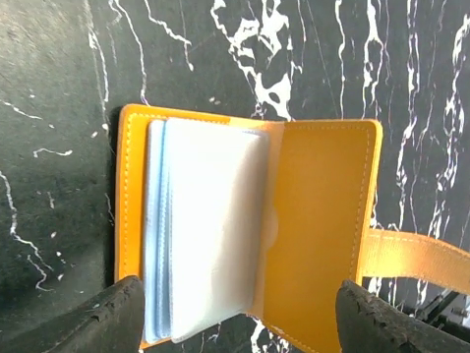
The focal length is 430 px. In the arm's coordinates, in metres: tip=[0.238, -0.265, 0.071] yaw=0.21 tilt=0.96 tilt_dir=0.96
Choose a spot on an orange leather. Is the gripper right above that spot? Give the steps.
Orange leather: pixel (323, 250)
Where the gripper would land: (170, 259)
Error right in the image: about 0.051 m
Error up in the image: about 0.001 m
Image right, in the arm's axes = (cos(yaw), sin(yaw)) = (cos(0.21), sin(0.21)) = (0.978, 0.208)
Image up, in the arm's axes = (-sin(yaw), cos(yaw)) = (-0.208, 0.978)
Move = error right * image right + error up * image up = 0.051 * (0.978, 0.208) + 0.001 * (-0.208, 0.978) = (0.050, 0.012) m
Goal = tip + move = (0.238, -0.265) + (0.050, 0.012) = (0.288, -0.253) m
Length of the move = sqrt(0.050^2 + 0.012^2) = 0.051 m
Lined up (within 0.02 m)? 0.051 >= 0.02, so no
